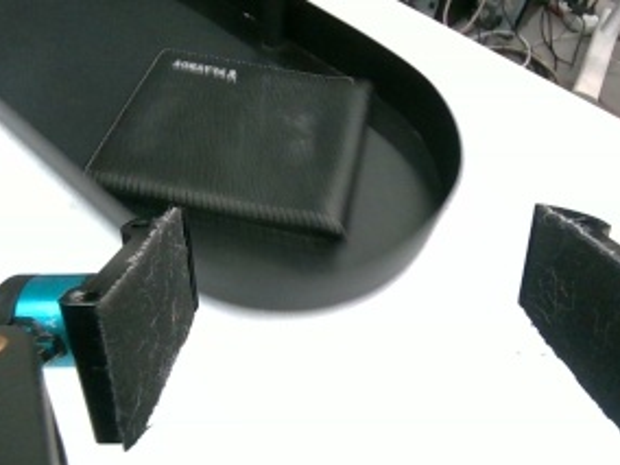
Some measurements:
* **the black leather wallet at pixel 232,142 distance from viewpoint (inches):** 8
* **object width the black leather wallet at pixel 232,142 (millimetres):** 110
